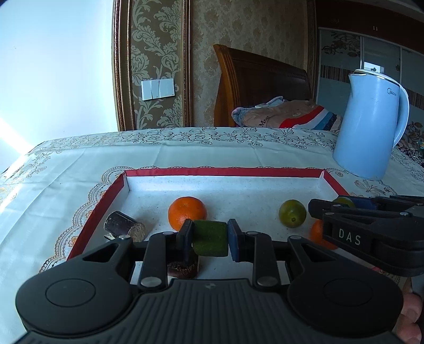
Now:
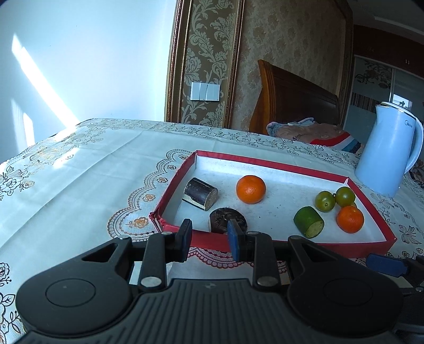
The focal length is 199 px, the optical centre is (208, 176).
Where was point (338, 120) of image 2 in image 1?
[309, 95]
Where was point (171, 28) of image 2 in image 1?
[111, 28]
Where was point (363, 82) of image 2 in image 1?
[331, 53]
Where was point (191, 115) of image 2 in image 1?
[147, 116]
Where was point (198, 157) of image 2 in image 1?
[128, 178]
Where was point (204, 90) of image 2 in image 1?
[156, 87]
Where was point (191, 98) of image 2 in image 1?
[143, 98]
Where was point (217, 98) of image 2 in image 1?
[172, 93]
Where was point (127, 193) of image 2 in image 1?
[55, 238]
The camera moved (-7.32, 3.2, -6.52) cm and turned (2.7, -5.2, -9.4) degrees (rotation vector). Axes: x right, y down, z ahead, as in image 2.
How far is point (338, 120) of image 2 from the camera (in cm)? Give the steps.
Same point in image 1: (309, 95)
Lens distortion: too large to triangulate
Depth by eye ≈ 221.3 cm
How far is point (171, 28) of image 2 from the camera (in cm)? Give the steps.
Same point in image 1: (111, 28)
Lens distortion: too large to triangulate
Depth by eye ≈ 67.0 cm
